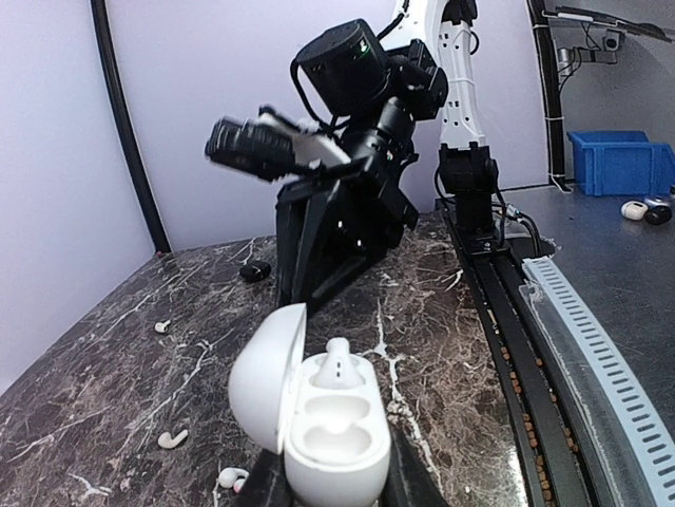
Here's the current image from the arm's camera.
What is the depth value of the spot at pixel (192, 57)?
The camera sees the spot at pixel (192, 57) at a depth of 72.6 cm.
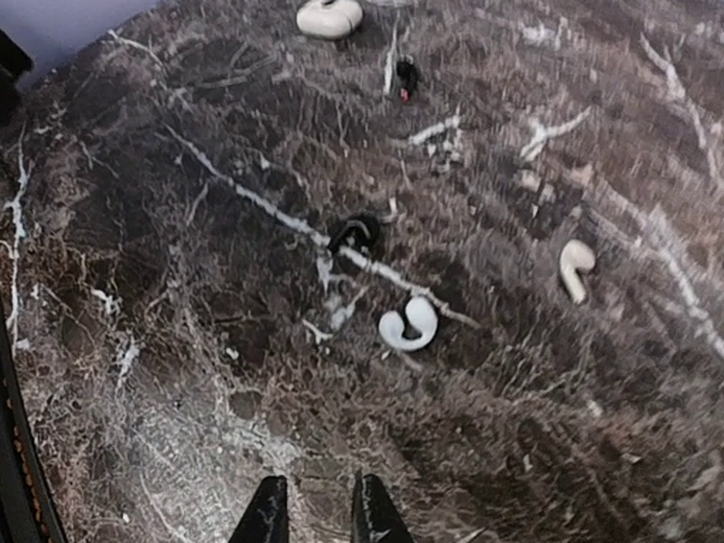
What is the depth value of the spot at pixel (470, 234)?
The camera sees the spot at pixel (470, 234) at a depth of 25.9 cm.
